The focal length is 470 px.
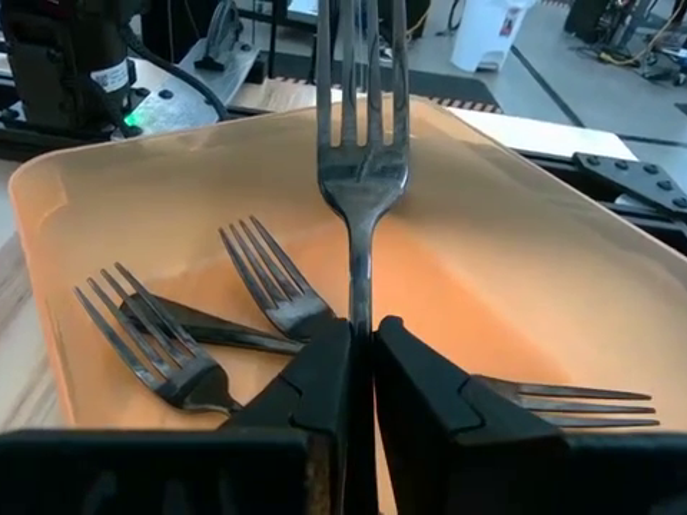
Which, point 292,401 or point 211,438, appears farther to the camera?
point 292,401

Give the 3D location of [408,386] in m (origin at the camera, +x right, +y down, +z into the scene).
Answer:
(0.011, 0.022, 0.079)

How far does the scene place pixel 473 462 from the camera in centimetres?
5.6

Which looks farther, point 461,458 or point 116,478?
point 461,458

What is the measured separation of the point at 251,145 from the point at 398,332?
0.547ft

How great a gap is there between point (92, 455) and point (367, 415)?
6.6cm

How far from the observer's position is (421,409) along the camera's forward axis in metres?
0.073

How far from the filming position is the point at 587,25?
351.0 cm

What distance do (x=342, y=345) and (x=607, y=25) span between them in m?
4.201

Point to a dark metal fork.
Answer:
(362, 175)

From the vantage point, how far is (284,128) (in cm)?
23.8

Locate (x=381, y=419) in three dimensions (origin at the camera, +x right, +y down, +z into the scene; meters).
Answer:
(0.008, 0.034, 0.097)

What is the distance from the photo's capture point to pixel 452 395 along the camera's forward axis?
0.069 meters

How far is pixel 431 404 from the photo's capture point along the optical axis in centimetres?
6.9

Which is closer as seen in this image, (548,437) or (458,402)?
(548,437)

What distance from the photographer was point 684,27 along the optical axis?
3.337 metres

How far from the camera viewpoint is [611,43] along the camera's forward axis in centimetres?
346.0

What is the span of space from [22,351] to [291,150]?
0.161m
